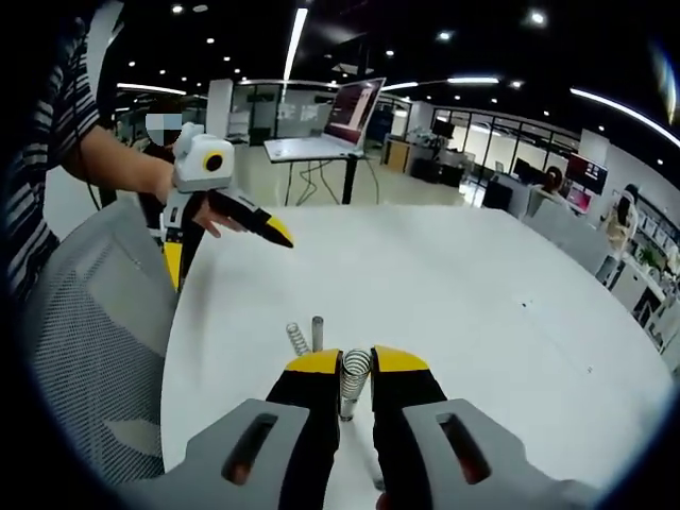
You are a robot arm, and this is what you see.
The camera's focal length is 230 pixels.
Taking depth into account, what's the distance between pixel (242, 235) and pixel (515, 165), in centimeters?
They're about 564.8 cm apart.

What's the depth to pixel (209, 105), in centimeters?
Somewhere near 420.6 cm.

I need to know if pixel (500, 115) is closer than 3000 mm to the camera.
Nope

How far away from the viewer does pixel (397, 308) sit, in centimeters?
Approximately 31.9 cm.

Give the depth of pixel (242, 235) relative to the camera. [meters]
I'd estimate 0.445 m.

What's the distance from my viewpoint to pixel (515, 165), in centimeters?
Depth: 384.3 cm.

